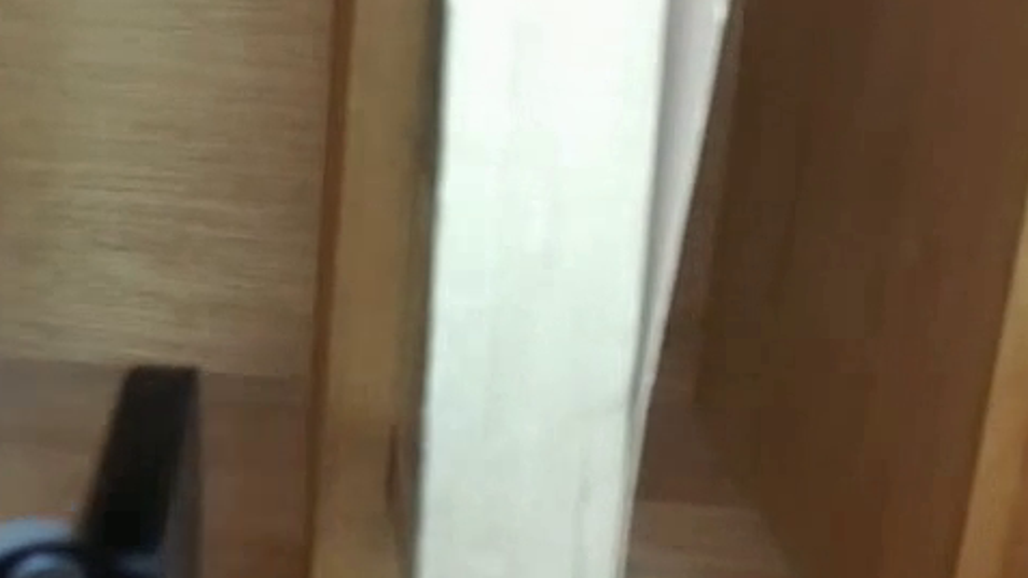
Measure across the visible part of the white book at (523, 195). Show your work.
Physical size ≈ 2.2 cm
Edge pixels: (435, 191), (652, 202)
Size in pixels = √((652 - 435)² + (202 - 191)²) = 217 px
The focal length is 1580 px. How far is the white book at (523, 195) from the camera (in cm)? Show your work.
Depth = focal length · physical size / size in pixels = 1580 · 2.2 / 217 = 16.0 cm
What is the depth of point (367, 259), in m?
0.199
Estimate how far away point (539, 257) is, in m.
0.158
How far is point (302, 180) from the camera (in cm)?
32.8
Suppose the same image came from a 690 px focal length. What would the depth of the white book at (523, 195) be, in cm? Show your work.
Depth = focal length · physical size / size in pixels = 690 · 2.2 / 217 = 7.0 cm
